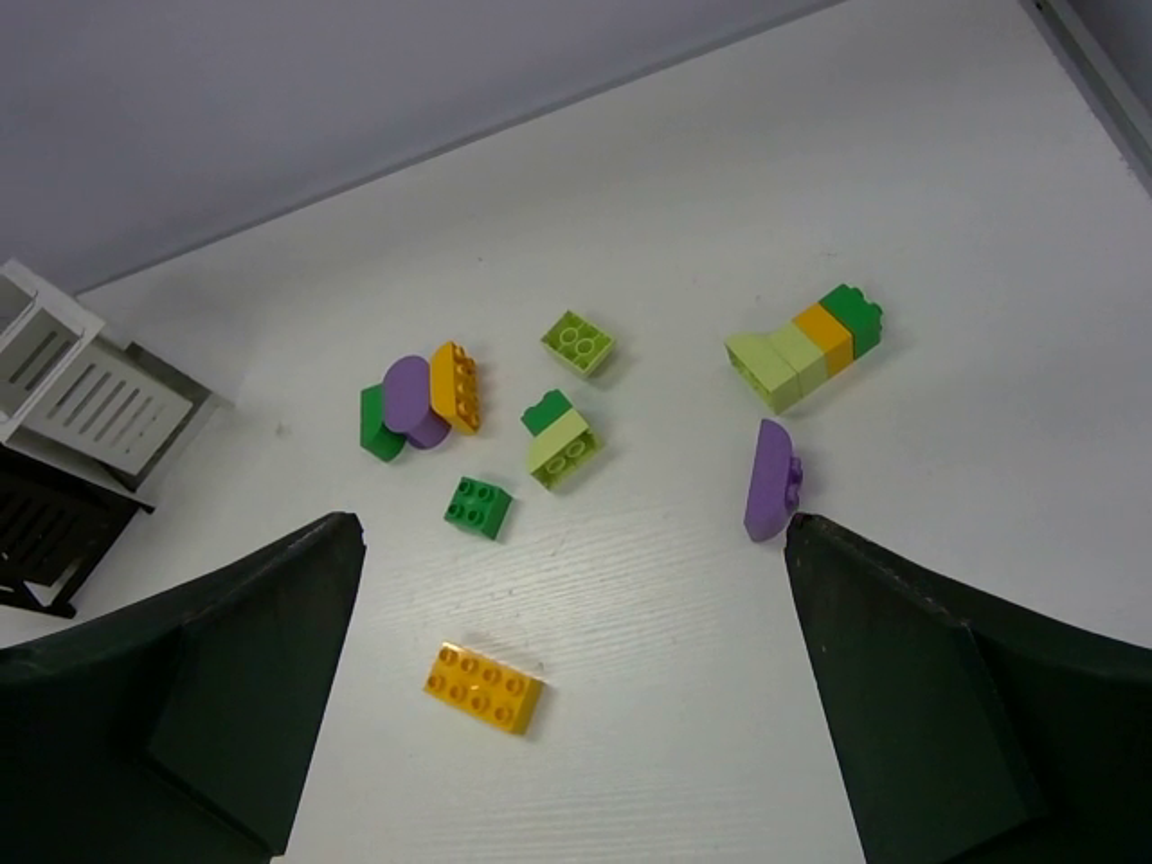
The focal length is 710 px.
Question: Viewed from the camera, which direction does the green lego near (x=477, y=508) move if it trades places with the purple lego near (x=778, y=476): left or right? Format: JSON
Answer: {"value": "right"}

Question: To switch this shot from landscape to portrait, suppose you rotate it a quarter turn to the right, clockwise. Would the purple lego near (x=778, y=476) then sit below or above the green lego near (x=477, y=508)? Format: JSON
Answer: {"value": "below"}

